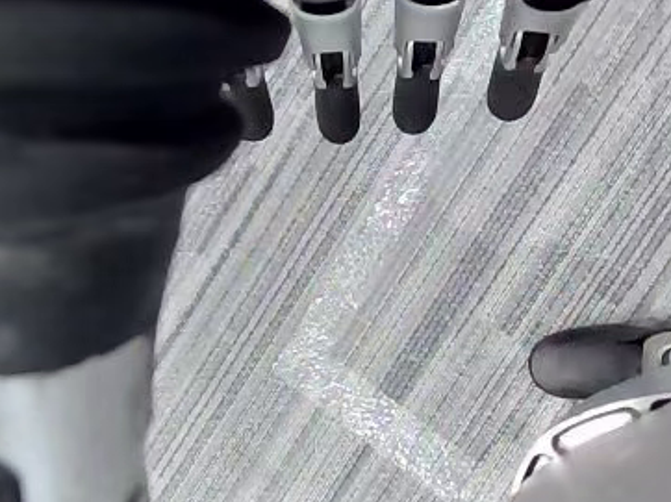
Ranking the point at [208, 80] and the point at [421, 162] by depth, the farther comes out as the point at [421, 162].
Relative to the camera, the point at [475, 113] sits at a depth of 59.0 cm.
In this image, the depth of the point at [362, 412] is roughly 60.7 cm.
A straight line from the point at [240, 312] to the point at [421, 162] would be 26.9 cm long.
The estimated depth of the point at [240, 312] from the camera is 65.3 cm.
The point at [451, 428] sits 58.0 cm from the camera.
